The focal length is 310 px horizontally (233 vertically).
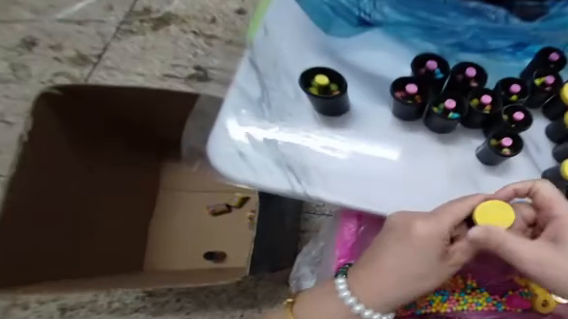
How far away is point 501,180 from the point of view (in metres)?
0.237

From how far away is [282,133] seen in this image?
0.295m

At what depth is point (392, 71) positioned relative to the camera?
30.2 centimetres

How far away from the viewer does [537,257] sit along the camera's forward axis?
147mm

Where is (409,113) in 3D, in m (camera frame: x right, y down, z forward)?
(0.094, -0.058, 0.275)

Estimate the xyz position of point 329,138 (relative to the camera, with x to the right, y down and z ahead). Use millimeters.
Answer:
(32, -24, 286)

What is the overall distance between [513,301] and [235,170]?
1.179ft

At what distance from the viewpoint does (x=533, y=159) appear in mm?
239

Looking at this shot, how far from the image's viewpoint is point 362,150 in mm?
276

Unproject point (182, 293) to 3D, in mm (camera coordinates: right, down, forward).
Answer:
(-245, 462, 1024)

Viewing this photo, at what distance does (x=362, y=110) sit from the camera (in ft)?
0.950

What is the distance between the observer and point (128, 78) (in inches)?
49.30

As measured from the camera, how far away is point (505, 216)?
188mm
